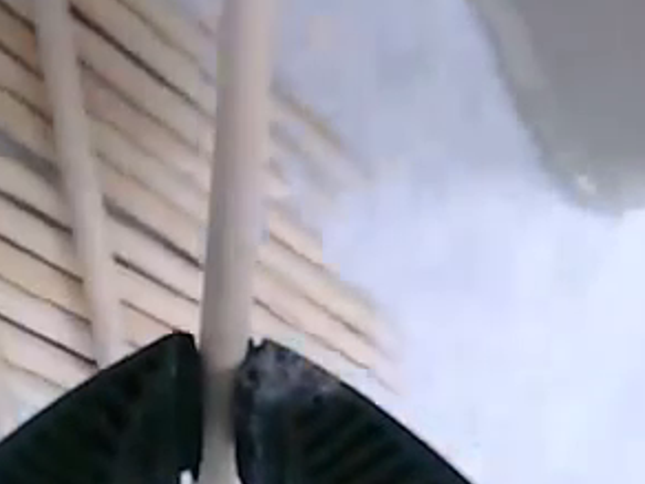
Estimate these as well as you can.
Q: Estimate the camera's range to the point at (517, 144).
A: 204 mm
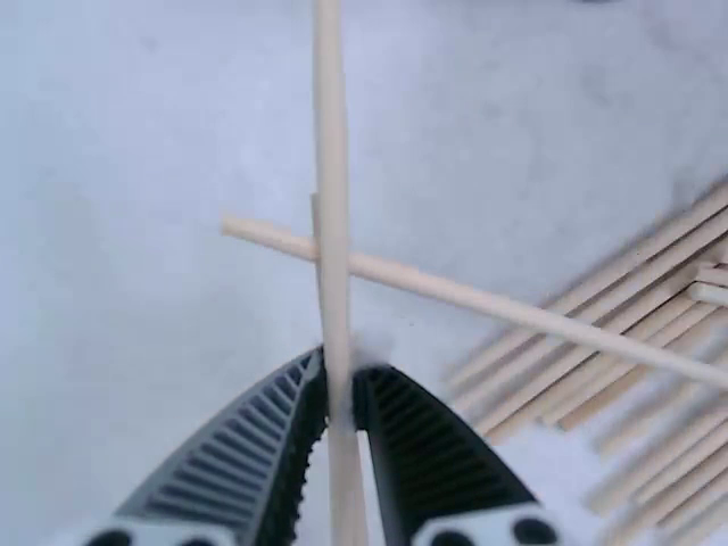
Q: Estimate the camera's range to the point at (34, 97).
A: 201 mm
